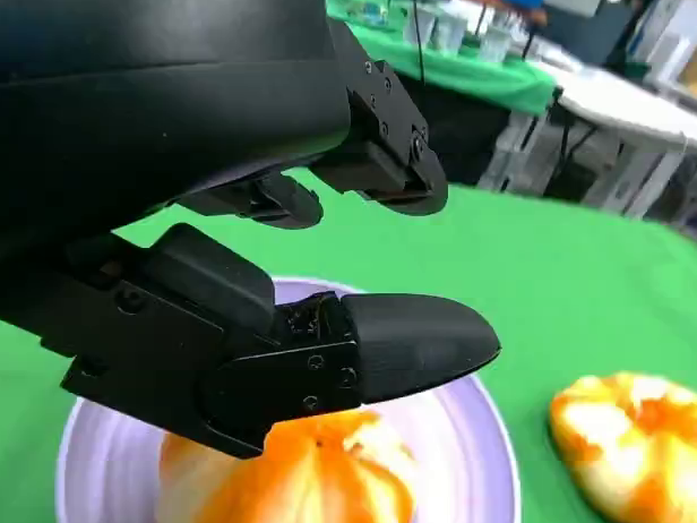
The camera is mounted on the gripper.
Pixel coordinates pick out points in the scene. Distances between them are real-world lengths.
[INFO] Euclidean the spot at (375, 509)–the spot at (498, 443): 8.8 cm
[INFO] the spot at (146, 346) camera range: 8.5 cm
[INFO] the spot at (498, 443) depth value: 22.0 cm
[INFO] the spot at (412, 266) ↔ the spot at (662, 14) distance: 569.9 cm
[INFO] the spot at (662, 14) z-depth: 440.7 cm
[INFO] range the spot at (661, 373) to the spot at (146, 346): 37.2 cm
